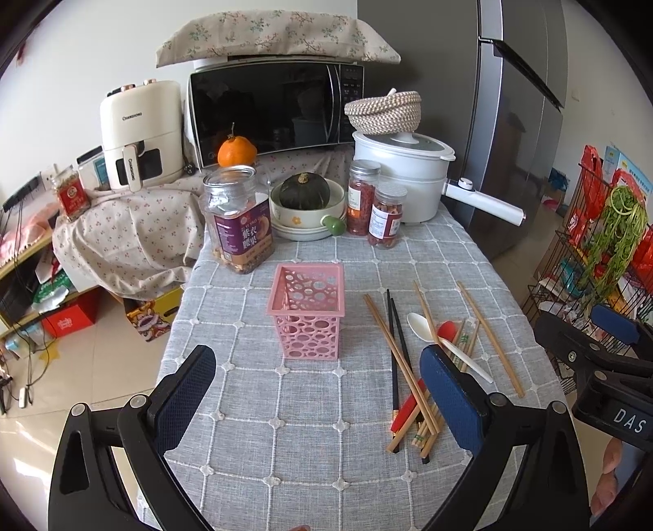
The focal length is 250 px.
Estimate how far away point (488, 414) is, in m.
0.06
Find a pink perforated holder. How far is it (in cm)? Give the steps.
Position in the image: (307, 297)
Opposite edges: (305, 263), (305, 358)
Span in the image = 358 - 263 = 95 px
True span ≈ 12.0 cm
Distance = focal length × true span / span in the image = 250 × 12.0 / 95 = 31.6 cm
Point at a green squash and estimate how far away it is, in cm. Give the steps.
Position in the image: (307, 190)
Opposite edges: (279, 191), (329, 191)
Span in the image = 329 - 279 = 50 px
True span ≈ 9.9 cm
Distance = focal length × true span / span in the image = 250 × 9.9 / 50 = 49.5 cm
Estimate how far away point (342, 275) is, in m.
0.28
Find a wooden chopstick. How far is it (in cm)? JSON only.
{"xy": [407, 371], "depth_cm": 28.2}
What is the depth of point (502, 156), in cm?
51.1
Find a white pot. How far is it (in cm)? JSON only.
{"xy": [411, 159], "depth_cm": 43.0}
